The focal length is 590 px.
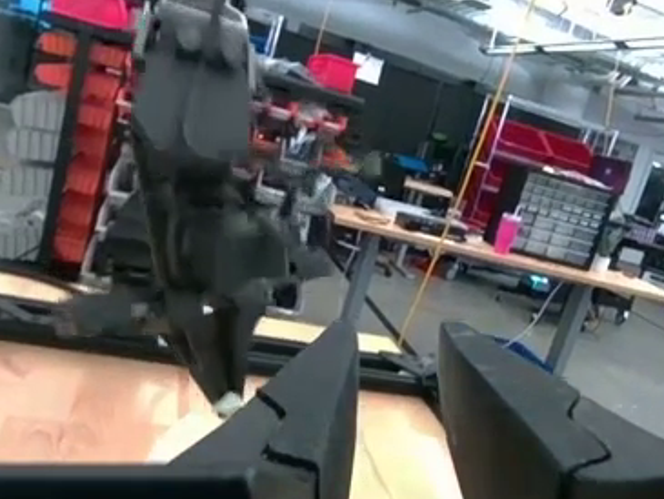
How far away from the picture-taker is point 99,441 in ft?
1.587

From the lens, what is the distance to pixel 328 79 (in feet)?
7.338

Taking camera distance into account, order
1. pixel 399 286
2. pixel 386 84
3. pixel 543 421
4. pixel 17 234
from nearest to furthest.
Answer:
pixel 543 421 → pixel 17 234 → pixel 399 286 → pixel 386 84

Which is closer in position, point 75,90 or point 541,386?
point 541,386

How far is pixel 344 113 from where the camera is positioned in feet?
7.400

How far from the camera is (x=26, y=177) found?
2514 millimetres

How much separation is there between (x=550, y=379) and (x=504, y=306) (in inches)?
173.59

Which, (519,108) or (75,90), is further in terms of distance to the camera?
(519,108)

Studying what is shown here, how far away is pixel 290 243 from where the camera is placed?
0.377 m

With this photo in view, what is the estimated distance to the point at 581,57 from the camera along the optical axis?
5213 mm

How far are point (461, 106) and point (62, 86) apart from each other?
3.177 meters

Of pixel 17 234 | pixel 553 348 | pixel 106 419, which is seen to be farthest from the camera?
pixel 553 348

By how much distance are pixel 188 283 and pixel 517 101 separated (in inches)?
210.48

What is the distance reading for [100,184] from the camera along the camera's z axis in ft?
7.857

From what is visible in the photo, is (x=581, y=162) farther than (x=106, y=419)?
Yes

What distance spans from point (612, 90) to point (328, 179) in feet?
13.449

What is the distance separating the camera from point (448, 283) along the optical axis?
4584 mm

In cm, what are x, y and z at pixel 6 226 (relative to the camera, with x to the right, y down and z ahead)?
(-143.3, -10.0, 258.6)

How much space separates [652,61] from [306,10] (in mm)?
3109

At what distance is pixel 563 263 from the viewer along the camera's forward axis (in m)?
2.646

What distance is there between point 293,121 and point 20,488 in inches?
86.07

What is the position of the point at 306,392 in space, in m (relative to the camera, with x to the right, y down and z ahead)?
(-0.003, 0.018, 0.076)

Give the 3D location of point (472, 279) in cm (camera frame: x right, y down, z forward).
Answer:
(118.7, 25.4, 496.1)
